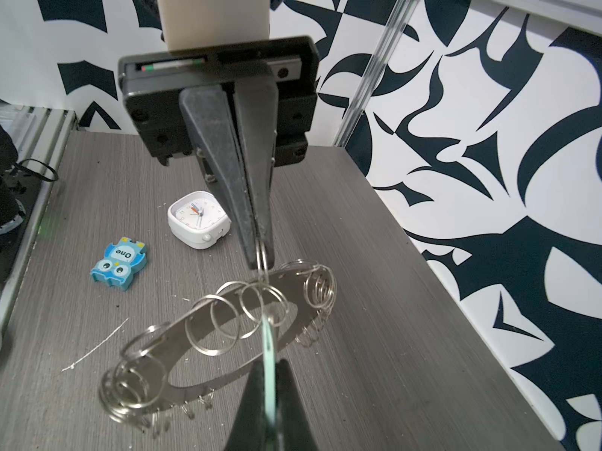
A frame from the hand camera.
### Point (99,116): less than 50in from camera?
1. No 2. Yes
2

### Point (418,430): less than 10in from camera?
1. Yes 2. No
2

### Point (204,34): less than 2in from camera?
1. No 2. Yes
1

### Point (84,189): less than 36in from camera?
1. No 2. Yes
2

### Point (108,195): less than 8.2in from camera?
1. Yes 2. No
2

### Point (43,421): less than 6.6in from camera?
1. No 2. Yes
1

